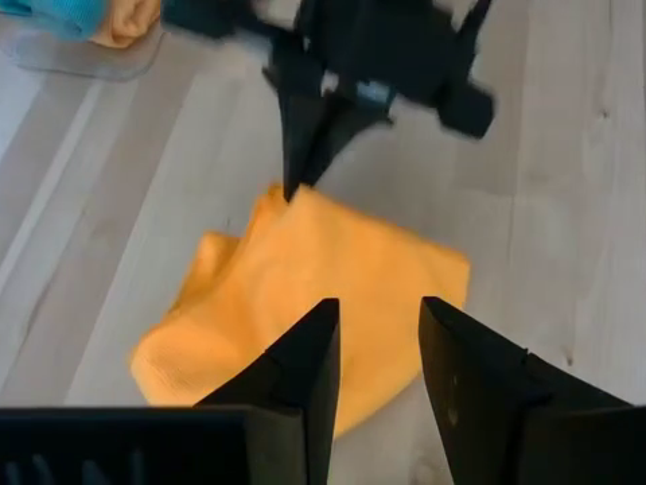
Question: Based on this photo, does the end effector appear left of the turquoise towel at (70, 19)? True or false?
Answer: false

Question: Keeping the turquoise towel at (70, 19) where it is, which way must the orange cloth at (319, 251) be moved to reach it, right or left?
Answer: left

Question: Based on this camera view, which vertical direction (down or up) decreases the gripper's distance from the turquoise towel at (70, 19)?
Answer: up

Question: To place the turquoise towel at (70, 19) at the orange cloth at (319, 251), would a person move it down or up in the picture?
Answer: down

